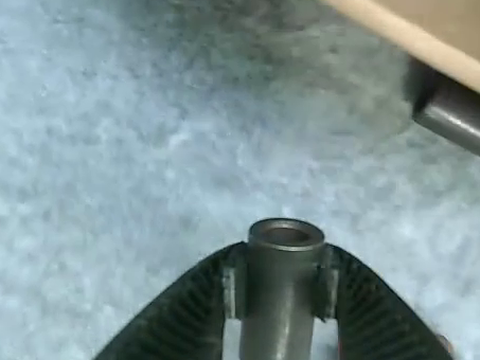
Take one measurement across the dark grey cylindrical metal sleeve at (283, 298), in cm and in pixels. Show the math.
Real size ≈ 1.6 cm
Edges: (247, 294), (313, 303)
Apparent size = √((313 - 247)² + (303 - 294)²) = 67 px
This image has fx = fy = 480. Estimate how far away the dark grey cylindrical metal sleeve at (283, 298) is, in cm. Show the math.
Depth = focal length · real size / apparent size = 480 · 1.6 / 67 = 11.5 cm
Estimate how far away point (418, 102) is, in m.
0.151
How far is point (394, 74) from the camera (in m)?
0.149
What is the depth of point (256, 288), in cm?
11.1
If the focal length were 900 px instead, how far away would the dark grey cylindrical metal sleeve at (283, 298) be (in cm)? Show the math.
Depth = focal length · real size / apparent size = 900 · 1.6 / 67 = 21.5 cm
